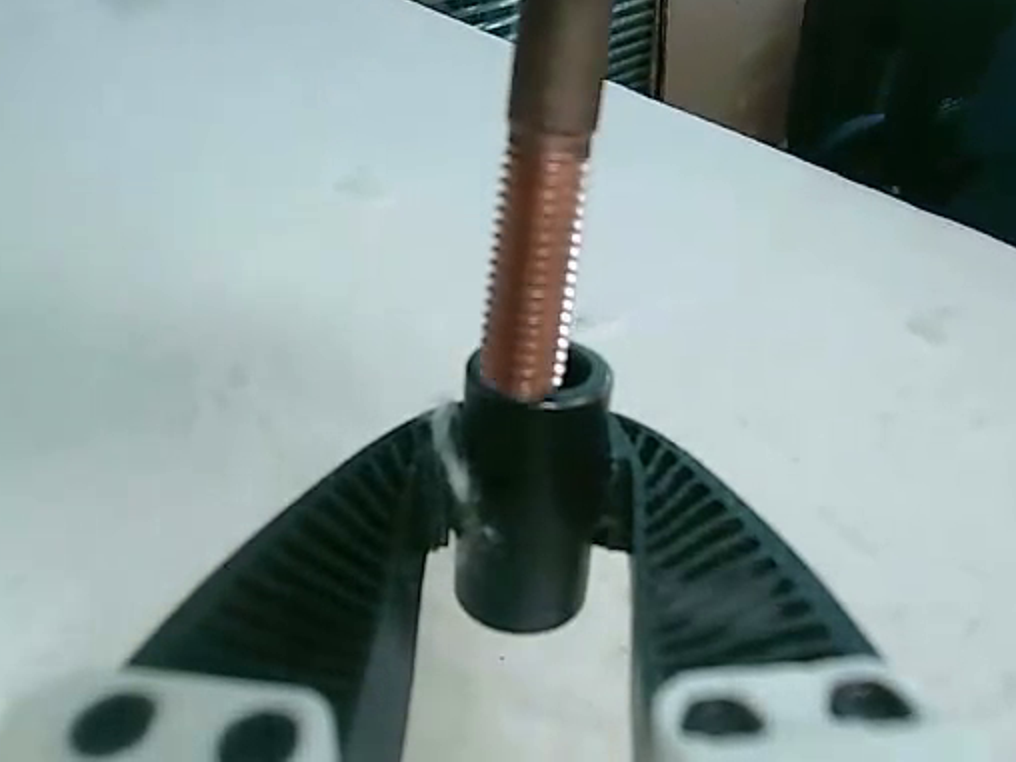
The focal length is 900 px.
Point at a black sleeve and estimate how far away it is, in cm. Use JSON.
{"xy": [535, 503], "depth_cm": 11.9}
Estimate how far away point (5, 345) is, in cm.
30.0
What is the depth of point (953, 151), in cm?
52.9
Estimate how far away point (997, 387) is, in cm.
34.2
